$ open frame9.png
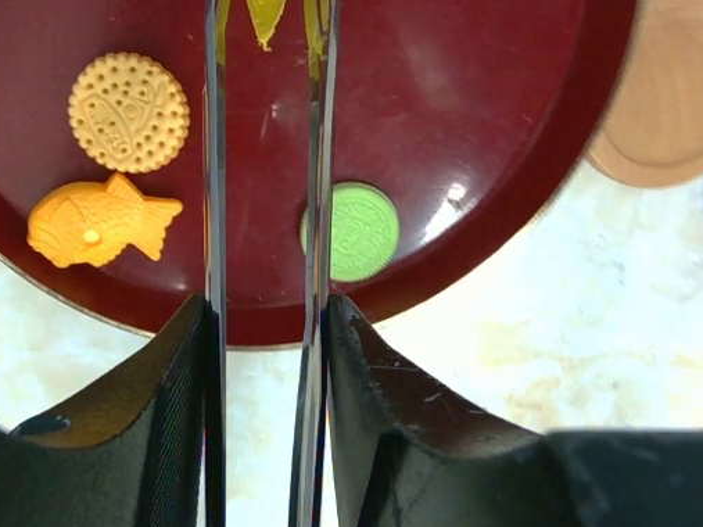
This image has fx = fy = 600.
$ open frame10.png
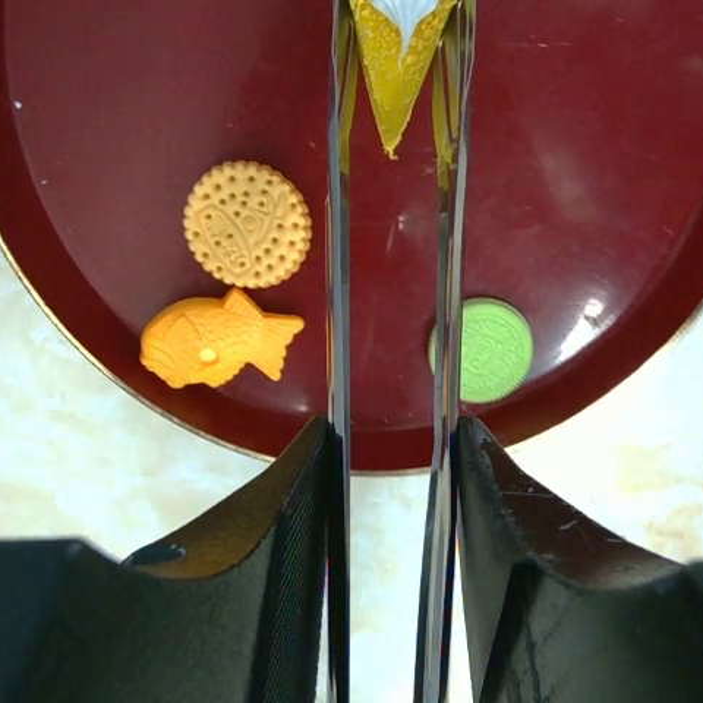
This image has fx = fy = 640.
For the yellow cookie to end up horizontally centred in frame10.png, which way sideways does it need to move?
Right.
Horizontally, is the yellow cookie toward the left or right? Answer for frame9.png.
Left.
